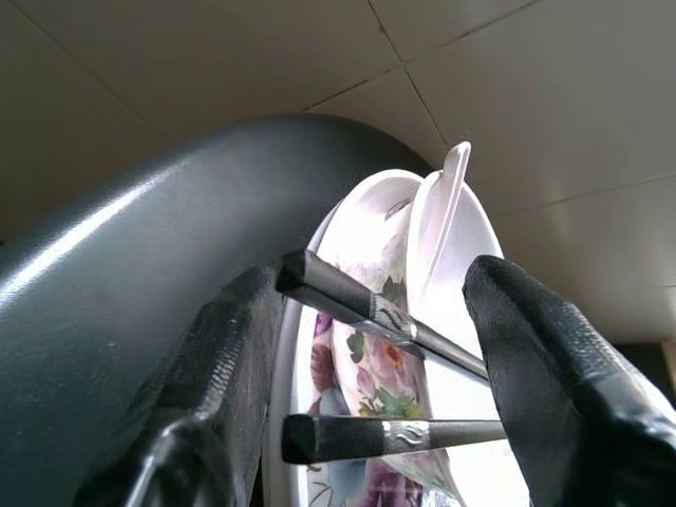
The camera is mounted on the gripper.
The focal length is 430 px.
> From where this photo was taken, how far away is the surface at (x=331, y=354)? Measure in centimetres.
13.7
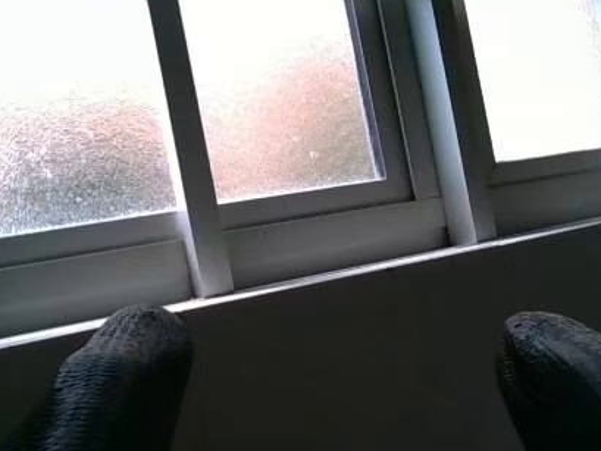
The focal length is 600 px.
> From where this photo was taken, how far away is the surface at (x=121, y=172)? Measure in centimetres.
38.4
